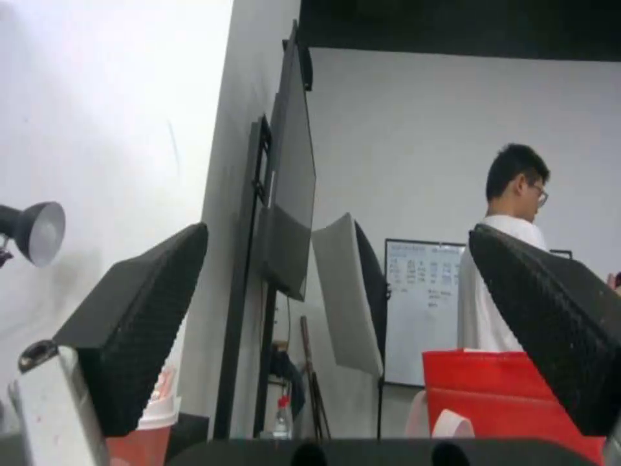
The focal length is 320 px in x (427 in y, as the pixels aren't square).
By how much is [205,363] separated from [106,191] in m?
0.47

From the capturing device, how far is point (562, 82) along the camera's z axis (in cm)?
278.8

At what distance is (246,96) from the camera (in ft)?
3.70

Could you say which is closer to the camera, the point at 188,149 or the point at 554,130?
the point at 188,149

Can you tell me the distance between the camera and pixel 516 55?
2.83 metres

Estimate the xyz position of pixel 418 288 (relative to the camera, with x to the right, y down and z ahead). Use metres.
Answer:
(0.879, 0.355, 2.617)

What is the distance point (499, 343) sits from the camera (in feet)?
3.55

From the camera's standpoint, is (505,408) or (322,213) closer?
(505,408)

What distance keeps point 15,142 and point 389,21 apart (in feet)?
9.33

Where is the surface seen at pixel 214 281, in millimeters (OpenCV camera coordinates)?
(-305, 116, 974)

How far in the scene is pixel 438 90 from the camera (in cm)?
290.2

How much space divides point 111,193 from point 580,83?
361.2 centimetres

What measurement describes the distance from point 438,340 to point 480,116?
5.064 ft

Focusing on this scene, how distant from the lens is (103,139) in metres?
0.93

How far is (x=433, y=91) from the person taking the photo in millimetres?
2904

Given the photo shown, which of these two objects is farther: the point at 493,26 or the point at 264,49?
the point at 493,26

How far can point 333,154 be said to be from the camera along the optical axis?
114.66 inches

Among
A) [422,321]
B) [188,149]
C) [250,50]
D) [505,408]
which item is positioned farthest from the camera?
[422,321]

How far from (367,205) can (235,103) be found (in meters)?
1.94

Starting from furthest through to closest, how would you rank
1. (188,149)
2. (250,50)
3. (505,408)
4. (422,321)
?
(422,321) → (250,50) → (188,149) → (505,408)

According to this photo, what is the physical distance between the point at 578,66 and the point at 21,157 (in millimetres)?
3877

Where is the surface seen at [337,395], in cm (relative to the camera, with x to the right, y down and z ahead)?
(22.0, 106.5, 272.0)

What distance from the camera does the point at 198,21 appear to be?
95.8cm
